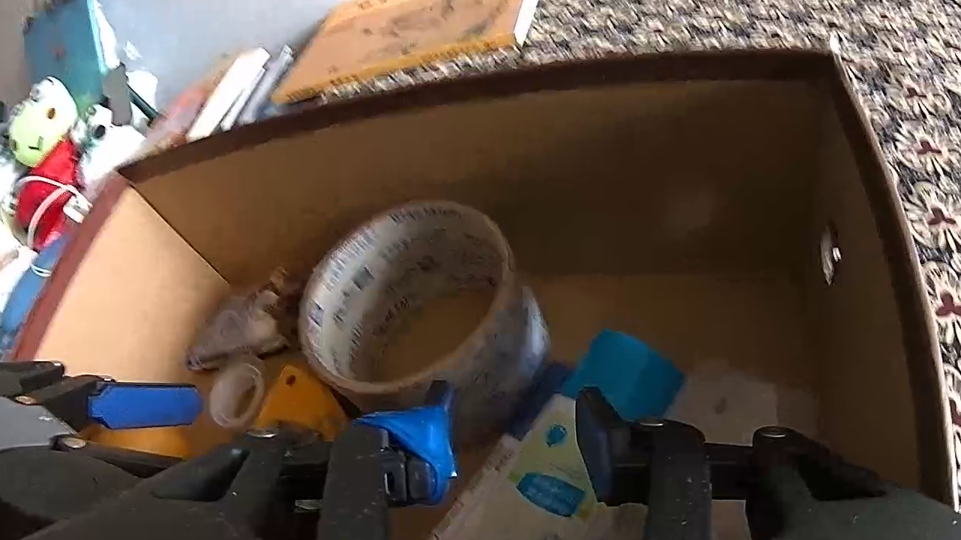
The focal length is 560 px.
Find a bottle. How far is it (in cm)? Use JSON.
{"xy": [557, 468], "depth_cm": 17.3}
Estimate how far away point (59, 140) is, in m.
0.531
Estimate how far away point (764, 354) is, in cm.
19.5
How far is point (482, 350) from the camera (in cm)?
17.4
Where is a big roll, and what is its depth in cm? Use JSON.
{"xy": [422, 296], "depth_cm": 25.2}
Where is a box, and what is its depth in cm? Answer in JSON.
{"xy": [887, 191], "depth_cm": 10.5}
